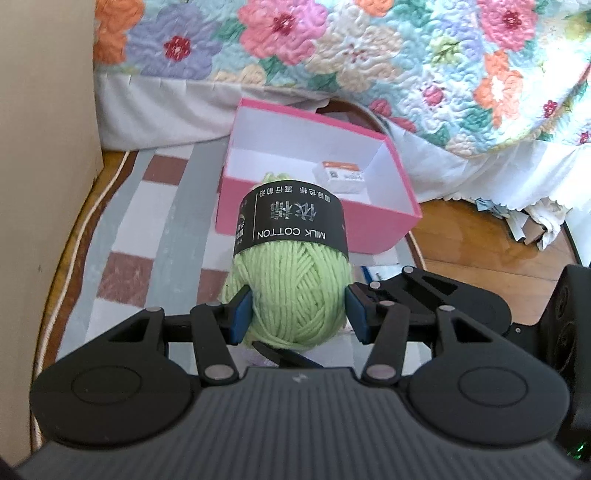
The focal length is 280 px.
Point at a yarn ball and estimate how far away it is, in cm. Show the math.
Pixel: (298, 282)
Edge pixels: (279, 347), (291, 240)
Size in pixels = √((291 − 279)² + (347 − 240)²) = 108 px
True size ≈ 5.4 cm
Distance = focal length × true size / size in pixels = 280 × 5.4 / 108 = 14.0 cm
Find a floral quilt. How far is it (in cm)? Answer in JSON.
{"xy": [475, 77], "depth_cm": 34.8}
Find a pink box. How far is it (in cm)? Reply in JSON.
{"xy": [277, 139], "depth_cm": 48.2}
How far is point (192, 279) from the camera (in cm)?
32.1
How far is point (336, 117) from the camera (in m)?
0.553
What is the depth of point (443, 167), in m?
0.508
